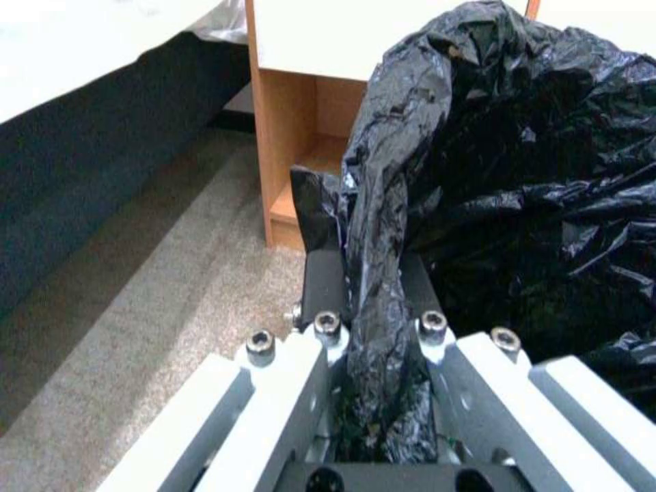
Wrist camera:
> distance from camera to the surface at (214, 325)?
57 centimetres.
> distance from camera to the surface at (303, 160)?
77 centimetres.
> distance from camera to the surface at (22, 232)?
33 centimetres.
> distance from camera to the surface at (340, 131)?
85 centimetres.
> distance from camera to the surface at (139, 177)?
47 centimetres.
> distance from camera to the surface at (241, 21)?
54 centimetres.
